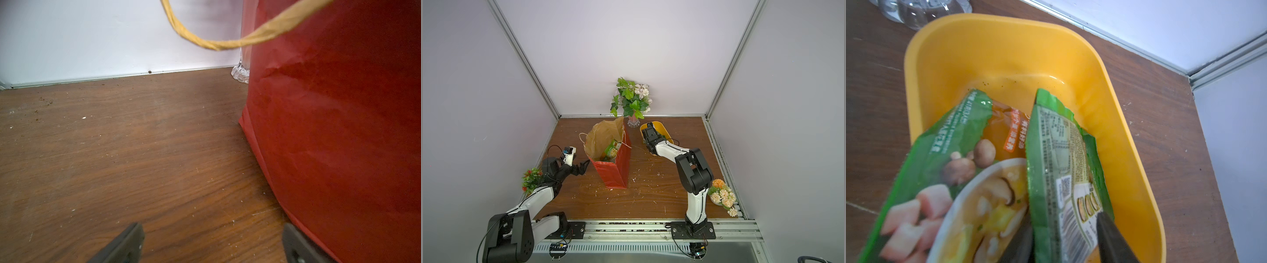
1. Relative to the gripper, how far over to the left or right is the yellow tub @ (1005, 45)?
63 millimetres left.
2. How far ahead of your fingertips is the yellow tub @ (1005, 45), counting only the way the gripper faces?
Still 117 millimetres.
3. Up or down in my own frame, to aim at the yellow tub @ (1005, 45)?
Up, as the camera sees it.
